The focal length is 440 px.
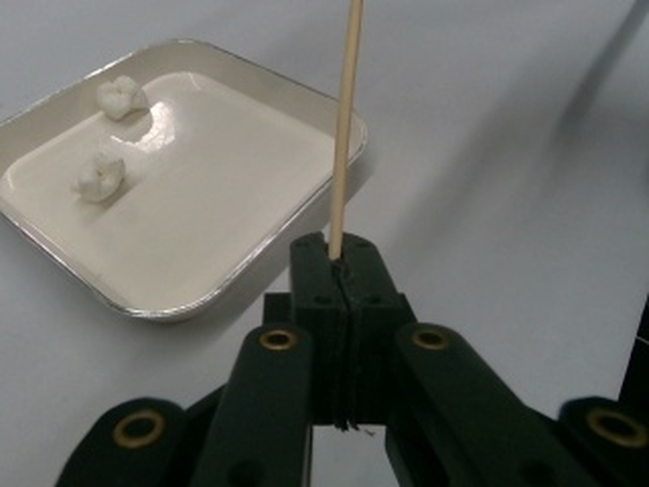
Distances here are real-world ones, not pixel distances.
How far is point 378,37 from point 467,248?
187 millimetres

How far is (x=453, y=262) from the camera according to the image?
19.6 cm

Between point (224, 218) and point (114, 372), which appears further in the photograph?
point (224, 218)

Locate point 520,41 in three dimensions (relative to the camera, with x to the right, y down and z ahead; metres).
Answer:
(0.137, -0.142, 0.322)

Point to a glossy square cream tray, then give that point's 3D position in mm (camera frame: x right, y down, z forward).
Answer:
[153,240], at (-75, -1, 187)

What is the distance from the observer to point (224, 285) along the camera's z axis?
15.9 centimetres

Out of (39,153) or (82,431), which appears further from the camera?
(39,153)

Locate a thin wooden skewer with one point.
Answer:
(345, 130)

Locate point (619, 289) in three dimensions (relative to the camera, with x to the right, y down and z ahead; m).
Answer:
(0.123, 0.019, 0.195)

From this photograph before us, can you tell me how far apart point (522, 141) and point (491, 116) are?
0.024 metres

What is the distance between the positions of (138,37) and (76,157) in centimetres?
12.7

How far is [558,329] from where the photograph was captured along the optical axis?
0.181m

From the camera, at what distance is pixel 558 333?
179mm

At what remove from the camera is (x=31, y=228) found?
0.182 metres

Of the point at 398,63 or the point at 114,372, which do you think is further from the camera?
the point at 398,63

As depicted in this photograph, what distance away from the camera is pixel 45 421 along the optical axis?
5.50 inches

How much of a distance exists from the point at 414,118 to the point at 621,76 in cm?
15.0

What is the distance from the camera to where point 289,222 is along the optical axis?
0.180 meters

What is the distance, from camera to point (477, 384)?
6.2cm
